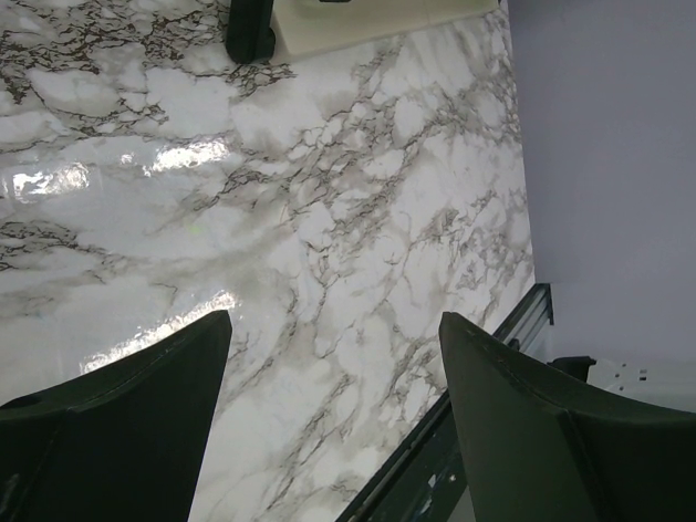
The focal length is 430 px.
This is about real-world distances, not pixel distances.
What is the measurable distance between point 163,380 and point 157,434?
0.037ft

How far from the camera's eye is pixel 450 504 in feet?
1.81

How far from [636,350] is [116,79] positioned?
3.110 ft

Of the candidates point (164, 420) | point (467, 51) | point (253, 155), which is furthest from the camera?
point (467, 51)

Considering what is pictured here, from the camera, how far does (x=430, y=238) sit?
514 millimetres

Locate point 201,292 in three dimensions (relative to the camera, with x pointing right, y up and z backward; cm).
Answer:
(-9.4, -2.0, -28.0)

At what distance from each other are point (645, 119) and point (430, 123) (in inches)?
17.10

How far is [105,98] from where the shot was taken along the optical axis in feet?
0.77

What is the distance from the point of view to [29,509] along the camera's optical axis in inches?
2.39

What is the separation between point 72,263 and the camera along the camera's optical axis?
222 mm

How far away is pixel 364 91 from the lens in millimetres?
415

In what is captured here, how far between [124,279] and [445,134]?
16.79 inches

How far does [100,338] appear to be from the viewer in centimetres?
23.2

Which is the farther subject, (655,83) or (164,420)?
(655,83)

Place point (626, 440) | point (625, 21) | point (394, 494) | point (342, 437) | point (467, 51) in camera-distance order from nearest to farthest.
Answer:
point (626, 440), point (342, 437), point (394, 494), point (467, 51), point (625, 21)

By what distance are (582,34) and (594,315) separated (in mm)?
513

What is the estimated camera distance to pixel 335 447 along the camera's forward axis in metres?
0.38

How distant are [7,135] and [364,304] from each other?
0.29m

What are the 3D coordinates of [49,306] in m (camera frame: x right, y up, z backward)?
(-0.148, -0.023, -0.214)

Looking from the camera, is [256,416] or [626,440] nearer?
[626,440]

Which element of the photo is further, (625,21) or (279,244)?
(625,21)

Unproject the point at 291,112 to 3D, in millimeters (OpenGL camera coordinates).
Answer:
(-44, 117, -341)

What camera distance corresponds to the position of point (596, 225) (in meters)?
0.79
